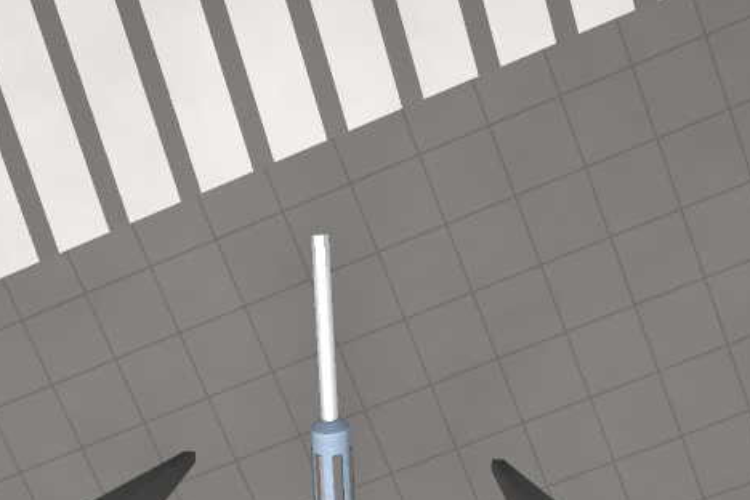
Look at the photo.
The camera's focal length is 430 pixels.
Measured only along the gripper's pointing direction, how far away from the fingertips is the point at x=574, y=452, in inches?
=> 0.3
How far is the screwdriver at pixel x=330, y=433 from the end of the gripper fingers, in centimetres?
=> 1.3
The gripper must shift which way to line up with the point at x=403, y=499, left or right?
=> right
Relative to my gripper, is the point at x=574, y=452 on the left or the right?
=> right
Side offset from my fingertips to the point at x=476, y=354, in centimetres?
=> 4.4 right
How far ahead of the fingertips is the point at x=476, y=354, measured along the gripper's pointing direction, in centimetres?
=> 0.7
